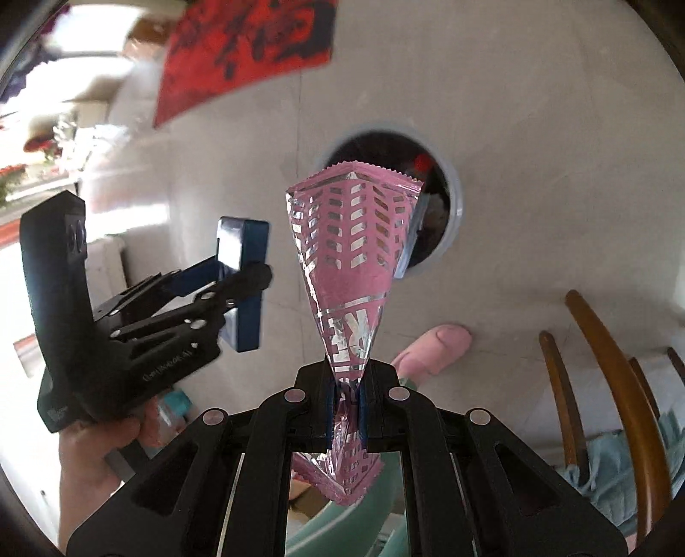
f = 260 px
Q: Tell me the distance from the camera to point 536,356. In cm, please. No need to be exact. Tell me briefly.
A: Estimated at 56 centimeters.
Q: what is distance of point 123,273 to the camera
In cm, please. No need to be exact. Tell me briefly.
A: It's 151 centimeters away.
Q: Can you tell how far point 487,339 is from the camera? In cm, please. No need to be exact. Tell me briefly.
A: 61 centimeters.
Q: For this image, determine the depth of point 171,105. In cm, please. No need to be exact. Tell me briefly.
A: Around 84 centimeters.
